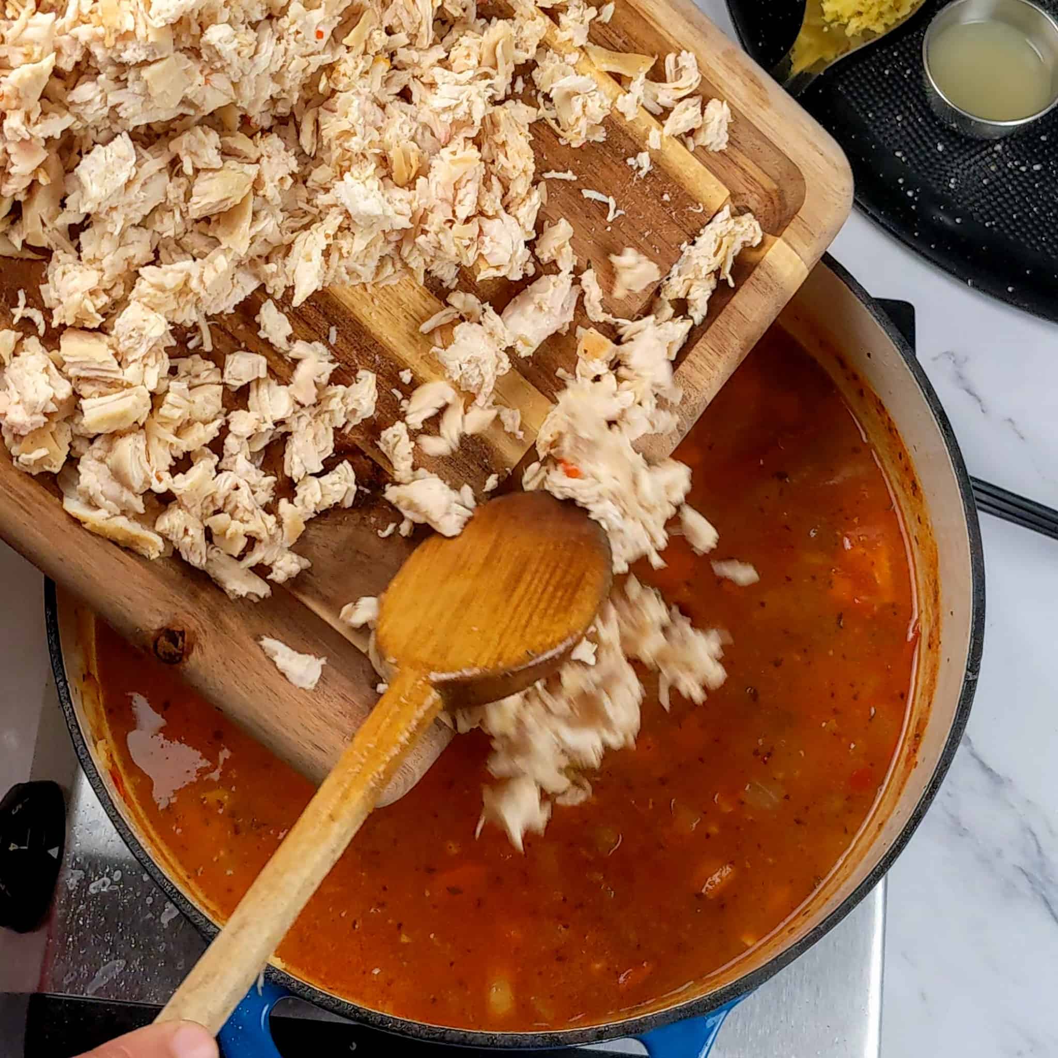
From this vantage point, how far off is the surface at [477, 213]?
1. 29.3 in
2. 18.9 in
2
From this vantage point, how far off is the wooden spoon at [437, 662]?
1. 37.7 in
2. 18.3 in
2
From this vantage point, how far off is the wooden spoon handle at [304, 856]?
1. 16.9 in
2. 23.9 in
1
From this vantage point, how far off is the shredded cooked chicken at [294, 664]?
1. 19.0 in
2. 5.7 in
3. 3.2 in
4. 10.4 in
1
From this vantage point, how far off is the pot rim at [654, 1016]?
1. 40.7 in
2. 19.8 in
2
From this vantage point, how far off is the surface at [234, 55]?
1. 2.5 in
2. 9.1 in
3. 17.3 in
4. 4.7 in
3
